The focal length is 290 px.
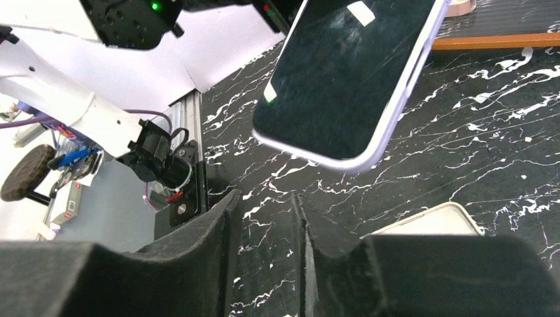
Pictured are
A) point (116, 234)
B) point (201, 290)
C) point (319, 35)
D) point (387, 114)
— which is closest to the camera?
point (201, 290)

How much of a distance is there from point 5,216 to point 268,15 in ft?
7.034

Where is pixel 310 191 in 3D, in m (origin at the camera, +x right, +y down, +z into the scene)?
(0.044, 0.045, 0.427)

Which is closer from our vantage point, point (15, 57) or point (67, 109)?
point (15, 57)

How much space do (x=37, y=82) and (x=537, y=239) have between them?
23.74 inches

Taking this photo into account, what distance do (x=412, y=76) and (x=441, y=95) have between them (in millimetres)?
336

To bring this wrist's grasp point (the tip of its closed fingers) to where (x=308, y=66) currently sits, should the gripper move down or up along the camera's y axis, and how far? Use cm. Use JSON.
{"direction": "up", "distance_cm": 6.7}

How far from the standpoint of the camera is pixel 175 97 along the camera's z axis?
77.1 cm

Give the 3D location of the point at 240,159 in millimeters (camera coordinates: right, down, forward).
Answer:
(-76, -4, 540)

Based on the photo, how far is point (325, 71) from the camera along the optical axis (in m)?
0.142

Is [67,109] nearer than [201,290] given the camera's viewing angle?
No

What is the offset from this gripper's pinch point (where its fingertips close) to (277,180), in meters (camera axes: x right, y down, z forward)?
(0.002, 0.014, 0.321)

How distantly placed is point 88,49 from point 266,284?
0.635 metres

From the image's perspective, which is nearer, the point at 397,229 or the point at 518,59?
the point at 397,229

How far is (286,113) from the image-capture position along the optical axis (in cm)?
14.6

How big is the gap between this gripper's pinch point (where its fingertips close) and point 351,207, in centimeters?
25.8

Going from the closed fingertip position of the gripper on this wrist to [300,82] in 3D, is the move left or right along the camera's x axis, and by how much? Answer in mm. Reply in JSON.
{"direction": "right", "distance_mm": 18}

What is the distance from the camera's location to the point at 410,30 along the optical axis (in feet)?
0.407

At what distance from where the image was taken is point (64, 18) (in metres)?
0.264

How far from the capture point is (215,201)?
1.691ft

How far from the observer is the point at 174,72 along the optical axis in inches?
28.30

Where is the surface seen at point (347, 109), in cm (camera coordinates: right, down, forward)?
(3.0, -2.4, 12.9)

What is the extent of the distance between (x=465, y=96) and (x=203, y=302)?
42.5 centimetres

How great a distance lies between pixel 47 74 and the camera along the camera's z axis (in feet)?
1.253

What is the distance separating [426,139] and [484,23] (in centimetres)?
21.6

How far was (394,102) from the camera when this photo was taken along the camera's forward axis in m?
0.119

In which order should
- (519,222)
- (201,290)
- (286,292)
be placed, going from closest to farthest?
(201,290)
(519,222)
(286,292)
